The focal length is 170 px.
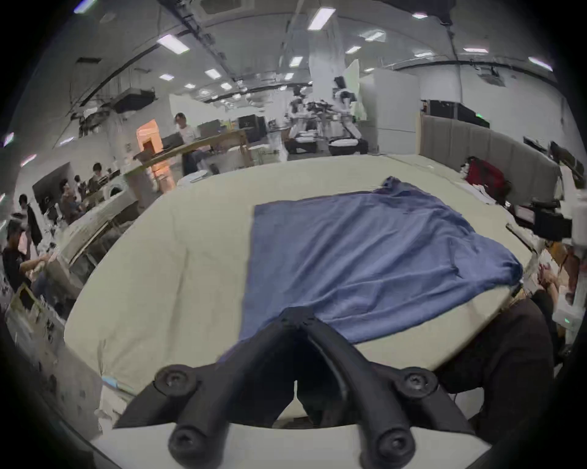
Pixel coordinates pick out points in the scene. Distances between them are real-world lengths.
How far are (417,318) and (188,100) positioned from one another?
30.022ft

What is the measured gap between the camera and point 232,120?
21.149 ft

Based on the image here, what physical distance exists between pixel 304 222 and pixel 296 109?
3.670 meters

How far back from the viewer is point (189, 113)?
5425 millimetres

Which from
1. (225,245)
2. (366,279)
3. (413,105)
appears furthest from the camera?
(413,105)

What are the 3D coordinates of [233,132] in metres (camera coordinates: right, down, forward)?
(-0.620, -1.045, 1.514)

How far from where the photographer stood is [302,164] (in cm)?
96.2

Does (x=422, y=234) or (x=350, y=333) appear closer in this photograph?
(x=350, y=333)

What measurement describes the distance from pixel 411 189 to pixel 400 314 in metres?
0.481

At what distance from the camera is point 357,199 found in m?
0.499

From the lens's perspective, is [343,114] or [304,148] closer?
[343,114]

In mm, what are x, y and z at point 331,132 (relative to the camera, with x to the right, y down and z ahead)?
(841, -2316, 3427)

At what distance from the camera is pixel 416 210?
1.386 feet

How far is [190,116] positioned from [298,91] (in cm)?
566.6

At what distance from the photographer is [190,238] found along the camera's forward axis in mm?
450

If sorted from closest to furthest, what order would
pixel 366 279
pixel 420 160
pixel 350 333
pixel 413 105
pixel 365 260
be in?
pixel 350 333 → pixel 366 279 → pixel 365 260 → pixel 420 160 → pixel 413 105

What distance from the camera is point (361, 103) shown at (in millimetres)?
2789

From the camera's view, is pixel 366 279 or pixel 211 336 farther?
pixel 366 279

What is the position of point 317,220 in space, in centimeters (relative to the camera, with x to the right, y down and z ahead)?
(5.9, -3.6, 43.5)

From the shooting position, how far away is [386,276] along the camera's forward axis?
269mm

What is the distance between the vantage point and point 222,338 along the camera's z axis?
216mm

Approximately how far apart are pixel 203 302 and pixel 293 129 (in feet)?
12.811

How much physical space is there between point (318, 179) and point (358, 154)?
258.6 centimetres
